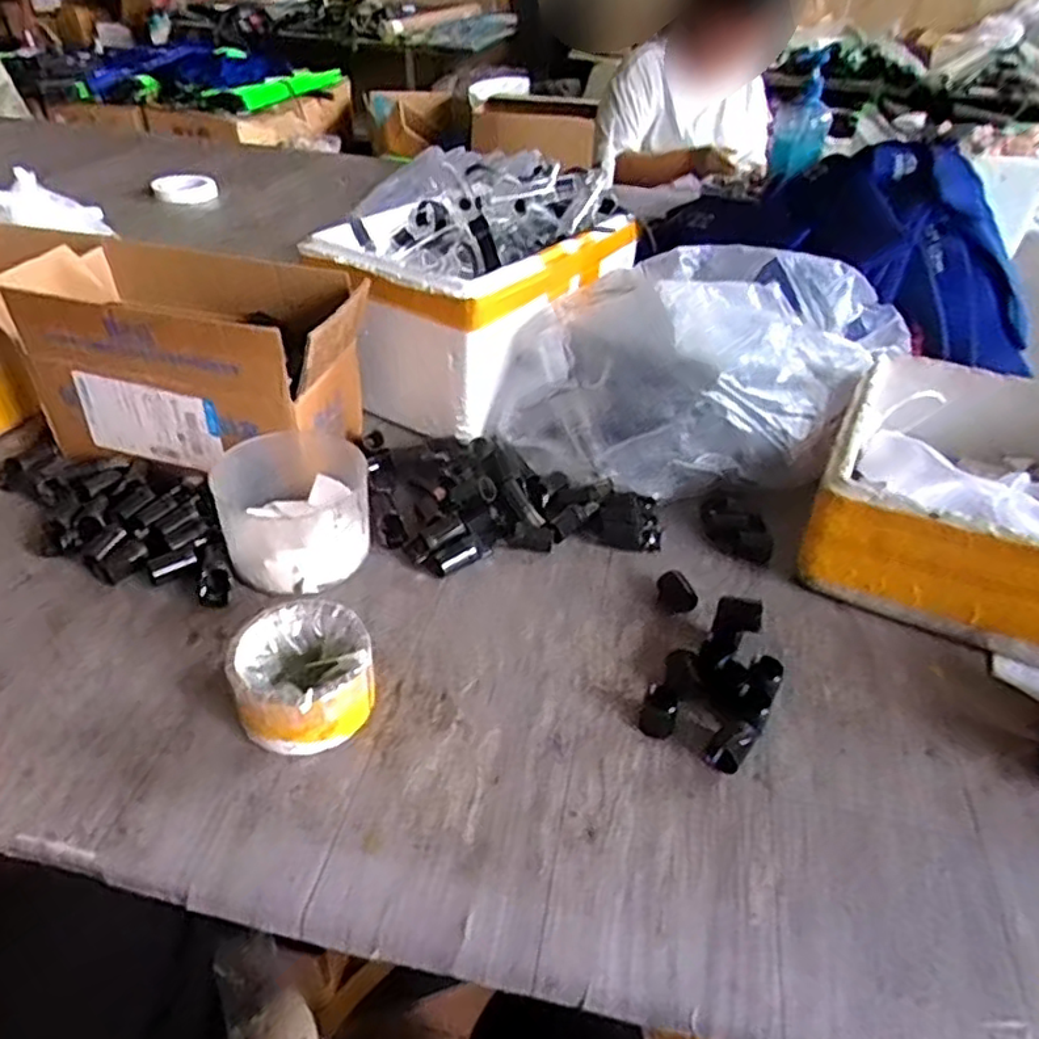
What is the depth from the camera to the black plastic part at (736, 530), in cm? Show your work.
Edges: (700, 505), (771, 555)
Real size parallel to the image plane: about 7.6 cm
Size in pixels = sqrt((771 - 700)^2 + (555 - 505)^2) = 87 px
Focal length: about 760 px
Depth = focal length * real size / size in pixels = 760 * 7.6 / 87 = 66.4 cm
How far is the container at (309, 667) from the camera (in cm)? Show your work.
Edges: (299, 598), (299, 757)
Real size parallel to the image plane: about 10.2 cm
Size in pixels = 757 - 598 = 159 px
Depth = focal length * real size / size in pixels = 760 * 10.2 / 159 = 48.8 cm
